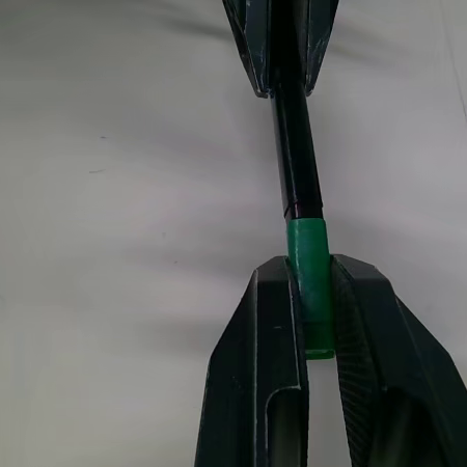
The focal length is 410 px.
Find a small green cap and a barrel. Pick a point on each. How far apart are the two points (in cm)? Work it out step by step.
Small green cap: pixel (307, 250), depth ≈ 9.6 cm
Barrel: pixel (297, 156), depth ≈ 10.7 cm
Difference across the image ≈ 2.5 cm
Depth difference = 10.7 - 9.6 = 1.1 cm
Total distance = sqrt(difference across the image^2 + depth difference^2) = sqrt(2.5^2 + 1.1^2) = 2.7 cm
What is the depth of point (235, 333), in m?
0.07
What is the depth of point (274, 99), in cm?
11.4
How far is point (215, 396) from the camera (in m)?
0.06
